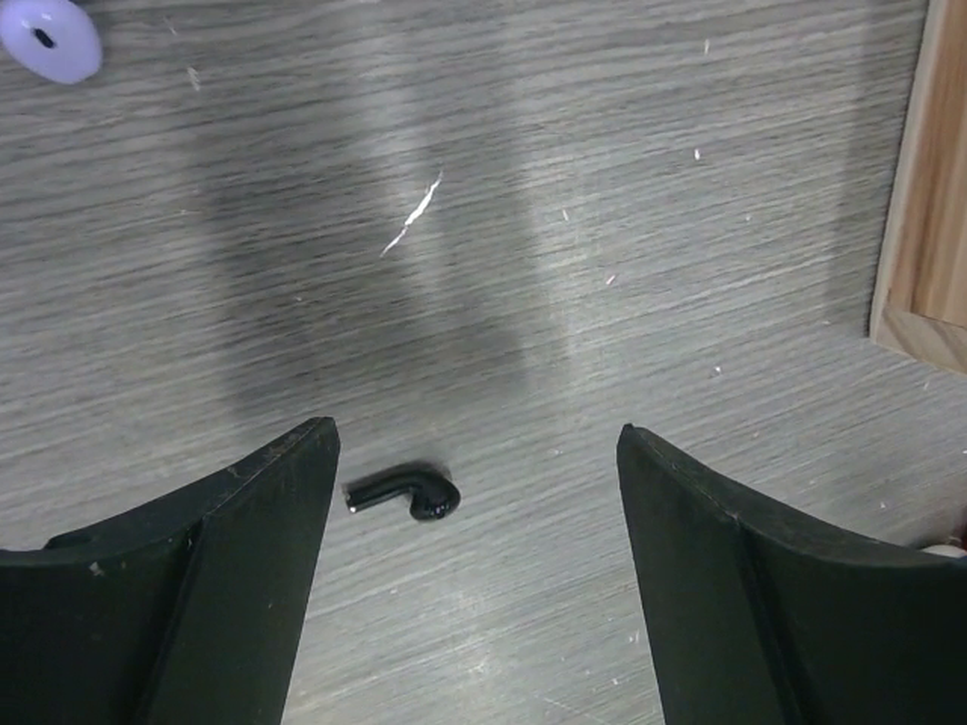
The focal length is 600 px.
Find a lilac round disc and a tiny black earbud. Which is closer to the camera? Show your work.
Lilac round disc: pixel (49, 37), depth: about 10.9 cm
Tiny black earbud: pixel (434, 497), depth: about 17.5 cm
Compare the depths: 10.9 < 17.5
Closer to the camera: lilac round disc
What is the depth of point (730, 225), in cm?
17.8
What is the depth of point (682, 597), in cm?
10.2
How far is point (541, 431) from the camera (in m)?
0.18
